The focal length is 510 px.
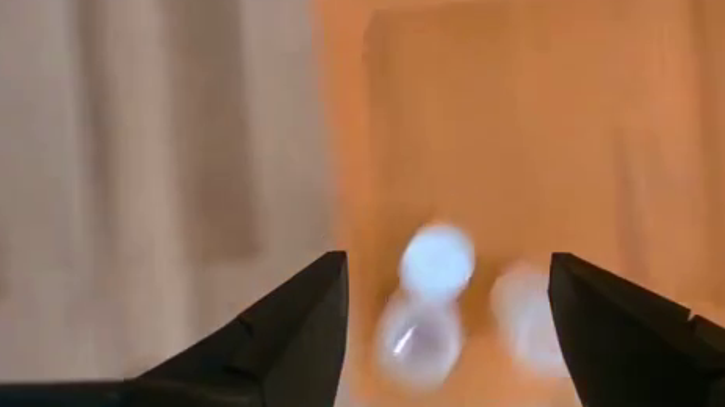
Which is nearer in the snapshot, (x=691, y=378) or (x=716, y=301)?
(x=691, y=378)

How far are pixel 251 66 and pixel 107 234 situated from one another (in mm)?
113

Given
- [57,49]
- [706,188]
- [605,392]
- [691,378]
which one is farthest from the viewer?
[57,49]

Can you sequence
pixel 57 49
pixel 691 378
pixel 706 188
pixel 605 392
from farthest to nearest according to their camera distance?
pixel 57 49
pixel 706 188
pixel 605 392
pixel 691 378

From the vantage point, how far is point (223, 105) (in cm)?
26.0

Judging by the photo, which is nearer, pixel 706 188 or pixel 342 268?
pixel 342 268

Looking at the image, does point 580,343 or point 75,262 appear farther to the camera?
point 75,262

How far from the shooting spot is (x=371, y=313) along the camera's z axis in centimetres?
25.6

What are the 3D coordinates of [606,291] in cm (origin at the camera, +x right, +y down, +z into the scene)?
(4.0, 1.5, 8.1)

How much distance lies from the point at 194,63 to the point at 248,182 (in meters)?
0.066

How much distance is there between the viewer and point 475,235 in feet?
0.812

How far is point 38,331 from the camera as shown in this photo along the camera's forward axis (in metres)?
0.278

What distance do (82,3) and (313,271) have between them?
24.3cm

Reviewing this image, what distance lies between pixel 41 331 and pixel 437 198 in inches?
8.47

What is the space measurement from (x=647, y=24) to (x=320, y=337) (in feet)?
0.765

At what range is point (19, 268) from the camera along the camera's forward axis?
277 mm

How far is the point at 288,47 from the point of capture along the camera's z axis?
254mm

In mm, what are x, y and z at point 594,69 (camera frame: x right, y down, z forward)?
(113, -65, 235)

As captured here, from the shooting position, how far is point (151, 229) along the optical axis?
0.268 m

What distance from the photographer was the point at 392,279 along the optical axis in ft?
0.833

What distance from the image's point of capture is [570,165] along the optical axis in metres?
0.239

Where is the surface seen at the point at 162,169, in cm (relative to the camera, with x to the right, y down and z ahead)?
(-10.0, -1.7, 26.5)
